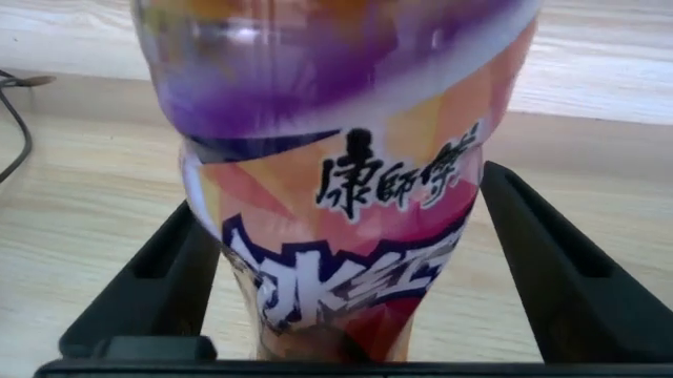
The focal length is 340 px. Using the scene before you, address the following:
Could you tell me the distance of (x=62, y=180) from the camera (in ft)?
0.966

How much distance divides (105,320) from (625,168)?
1.331 ft

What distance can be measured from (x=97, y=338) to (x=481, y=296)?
19.6cm

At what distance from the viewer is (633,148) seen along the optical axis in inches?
13.76

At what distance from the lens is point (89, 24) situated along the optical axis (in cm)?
46.5

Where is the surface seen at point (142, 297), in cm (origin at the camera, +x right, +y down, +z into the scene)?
(-4.0, 2.3, 7.2)

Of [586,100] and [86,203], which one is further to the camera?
[586,100]

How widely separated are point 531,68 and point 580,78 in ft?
0.175

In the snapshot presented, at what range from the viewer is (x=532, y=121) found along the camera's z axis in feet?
1.285

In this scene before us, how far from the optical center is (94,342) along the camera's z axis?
6.2 centimetres

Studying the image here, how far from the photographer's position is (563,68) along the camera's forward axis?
1.217ft

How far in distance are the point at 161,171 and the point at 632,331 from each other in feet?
1.048

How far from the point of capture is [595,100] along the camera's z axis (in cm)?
38.6

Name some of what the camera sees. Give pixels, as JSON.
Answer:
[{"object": "bottle", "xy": [347, 158]}]

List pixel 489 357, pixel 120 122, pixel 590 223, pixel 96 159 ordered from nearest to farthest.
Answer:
pixel 489 357 → pixel 590 223 → pixel 96 159 → pixel 120 122

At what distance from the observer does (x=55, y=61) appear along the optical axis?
0.511 meters

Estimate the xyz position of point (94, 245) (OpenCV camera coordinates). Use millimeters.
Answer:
(-161, 37, 231)

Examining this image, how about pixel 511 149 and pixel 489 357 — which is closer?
pixel 489 357
